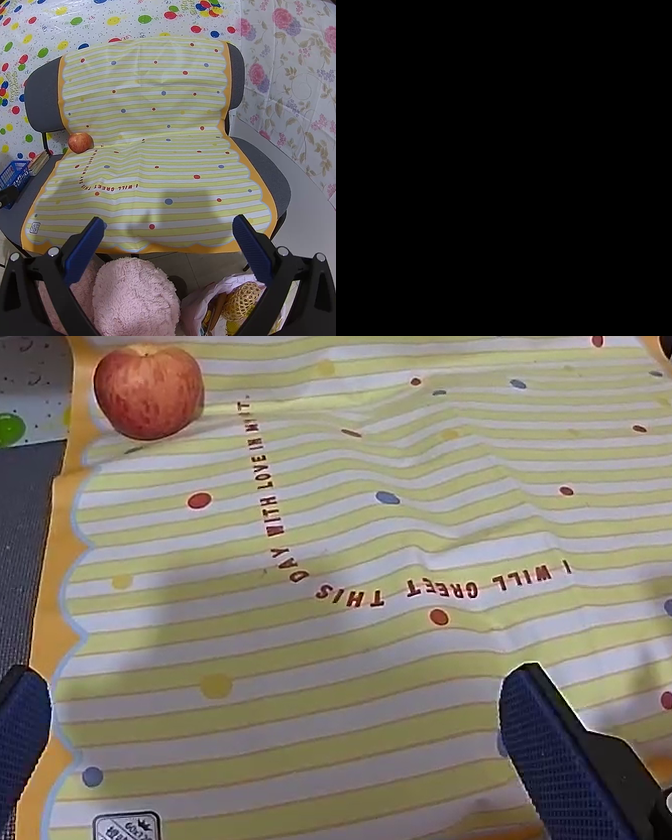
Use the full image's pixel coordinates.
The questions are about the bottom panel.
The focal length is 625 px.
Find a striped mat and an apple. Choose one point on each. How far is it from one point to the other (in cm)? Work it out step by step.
Striped mat: pixel (367, 425), depth ≈ 46.7 cm
Apple: pixel (150, 390), depth ≈ 42.5 cm
Offset across the image ≈ 15.8 cm
Depth offset = 46.7 - 42.5 = 4.2 cm
Total distance = √(offset across the image² + depth offset²) = √(15.8² + 4.2²) = 16.3 cm
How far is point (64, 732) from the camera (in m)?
0.27
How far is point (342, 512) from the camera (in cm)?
36.5
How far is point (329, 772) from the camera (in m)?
0.25
